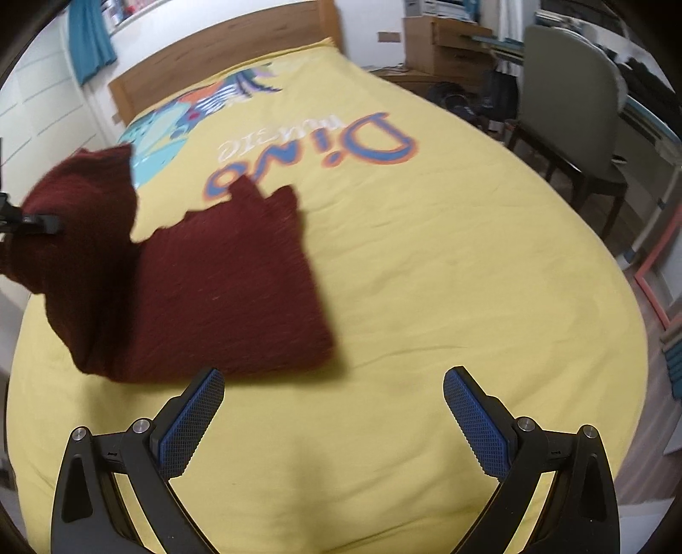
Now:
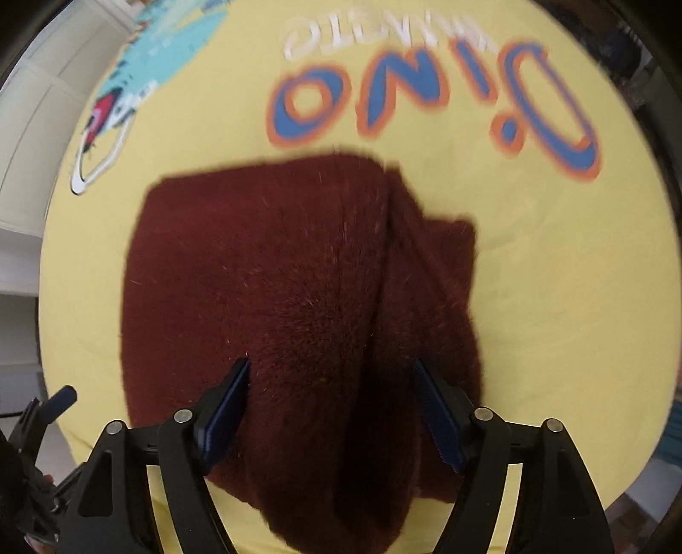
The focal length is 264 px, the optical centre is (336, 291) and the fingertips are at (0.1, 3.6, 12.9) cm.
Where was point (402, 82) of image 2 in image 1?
[275, 158]
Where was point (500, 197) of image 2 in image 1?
[325, 186]
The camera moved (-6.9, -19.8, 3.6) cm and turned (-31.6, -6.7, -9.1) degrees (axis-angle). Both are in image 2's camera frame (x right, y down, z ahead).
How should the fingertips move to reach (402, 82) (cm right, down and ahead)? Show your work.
Match in image 1: (275, 158)
Lens distortion: noticeable, but triangulation still works here
Corrected for the turn = (275, 158) rotated by (31.6, 6.7, 9.1) degrees = (330, -143)
Parallax in y = -143 - 82 = -225 px
Pixels from centre = -143 - 291 = -434 px
Depth = (focal length × move down - pixels from centre × move ahead) / parallax = (264 × (-19.8) - (-434) × 3.6) / (-225) = (-5227.2 - (-1562.4)) / (-225) = -3664.8 / (-225) = 16.3 cm
Right of the camera ≈ 5.5 cm
Down from the camera ≈ -17.3 cm
From the fingertips = (right, down, depth) - fingertips = (5.5, -17.3, 16.3) - (0.1, 3.6, 12.9) = (5.4, -20.9, 3.4) cm
If I closed now, would that point be between the fingertips? no
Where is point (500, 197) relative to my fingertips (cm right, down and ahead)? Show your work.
Match in image 1: (325, 186)
Lens distortion: noticeable, but triangulation still works here
Corrected for the turn = (325, 186) rotated by (31.6, 6.7, 9.1) degrees = (402, -62)
Parallax in y = -62 - 197 = -259 px
Pixels from centre = -62 - 291 = -353 px
Depth = (focal length × move down - pixels from centre × move ahead) / parallax = (264 × (-19.8) - (-353) × 3.6) / (-259) = (-5227.2 - (-1270.8)) / (-259) = -3956.4 / (-259) = 15.3 cm
Right of the camera ≈ 11.6 cm
Down from the camera ≈ -6.7 cm
From the fingertips = (right, down, depth) - fingertips = (11.6, -6.7, 15.3) - (0.1, 3.6, 12.9) = (11.5, -10.3, 2.4) cm
If I closed now, would that point be between the fingertips? no
